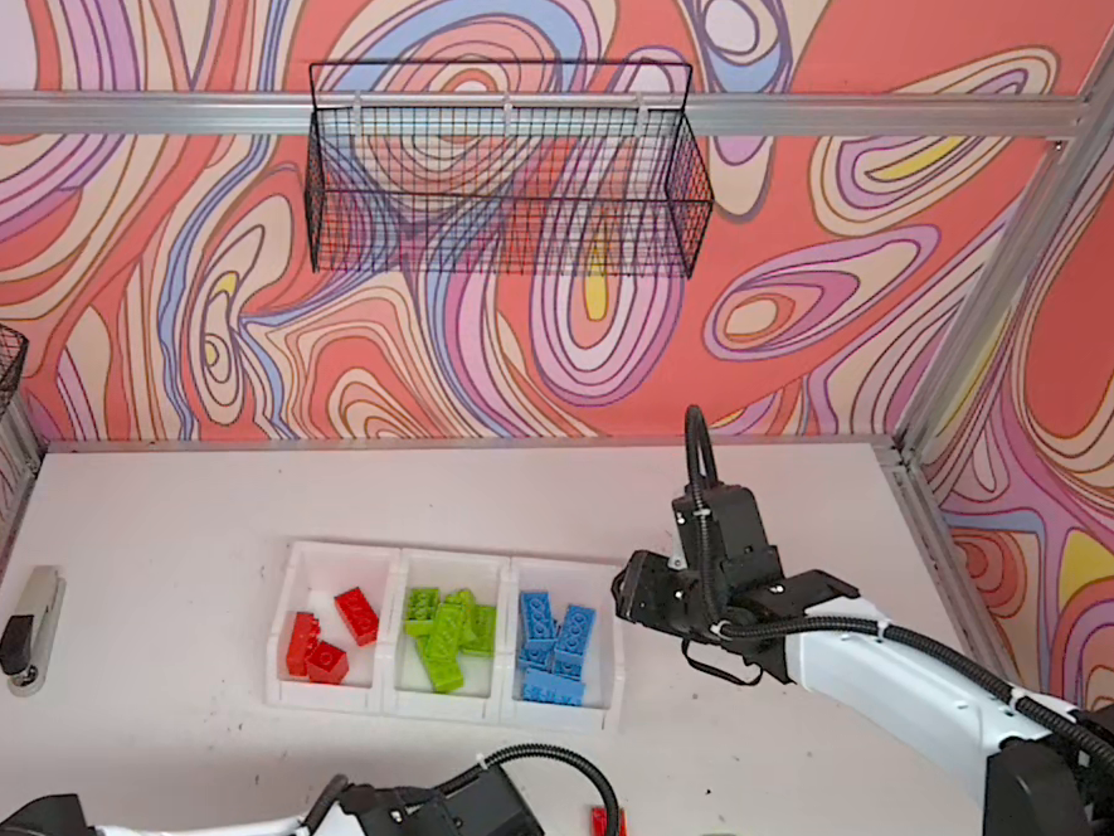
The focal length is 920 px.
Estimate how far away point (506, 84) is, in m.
0.943
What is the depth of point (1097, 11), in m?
0.871
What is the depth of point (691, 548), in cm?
74.3
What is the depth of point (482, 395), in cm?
123.9
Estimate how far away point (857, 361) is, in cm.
120.3
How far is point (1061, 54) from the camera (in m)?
0.913
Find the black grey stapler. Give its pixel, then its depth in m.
(24, 647), 0.982 m
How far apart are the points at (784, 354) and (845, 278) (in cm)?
11.5
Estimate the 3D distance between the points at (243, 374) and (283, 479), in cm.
14.5
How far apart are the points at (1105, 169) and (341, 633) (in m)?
0.930
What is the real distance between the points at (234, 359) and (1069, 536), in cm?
97.9
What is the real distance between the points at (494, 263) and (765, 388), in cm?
41.7
